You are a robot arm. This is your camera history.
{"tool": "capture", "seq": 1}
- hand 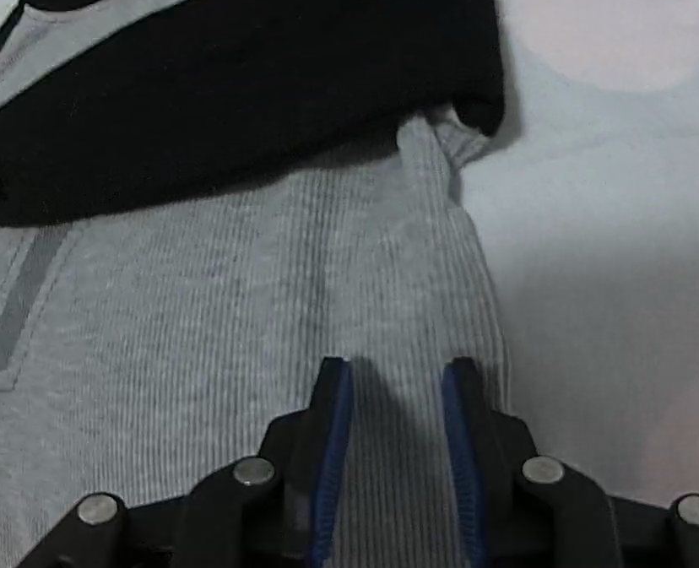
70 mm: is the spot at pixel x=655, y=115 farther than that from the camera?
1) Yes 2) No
1
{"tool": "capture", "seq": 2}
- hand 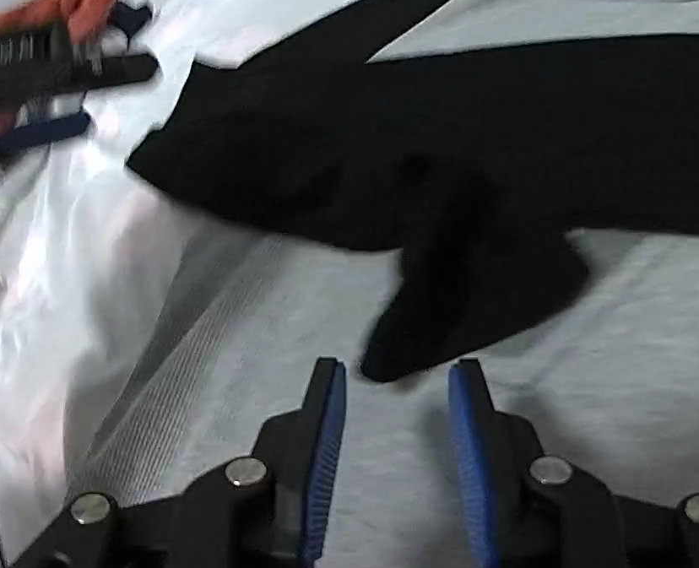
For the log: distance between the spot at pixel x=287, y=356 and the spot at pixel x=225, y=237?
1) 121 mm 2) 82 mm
2
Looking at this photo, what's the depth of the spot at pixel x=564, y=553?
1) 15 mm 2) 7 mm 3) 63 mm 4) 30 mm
3
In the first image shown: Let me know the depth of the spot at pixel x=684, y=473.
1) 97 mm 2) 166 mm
1
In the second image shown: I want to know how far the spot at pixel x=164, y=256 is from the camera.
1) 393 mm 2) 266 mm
2
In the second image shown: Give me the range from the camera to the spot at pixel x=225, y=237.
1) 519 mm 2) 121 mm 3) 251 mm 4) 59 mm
3
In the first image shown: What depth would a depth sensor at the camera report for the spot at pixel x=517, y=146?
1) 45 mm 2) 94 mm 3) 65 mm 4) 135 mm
4
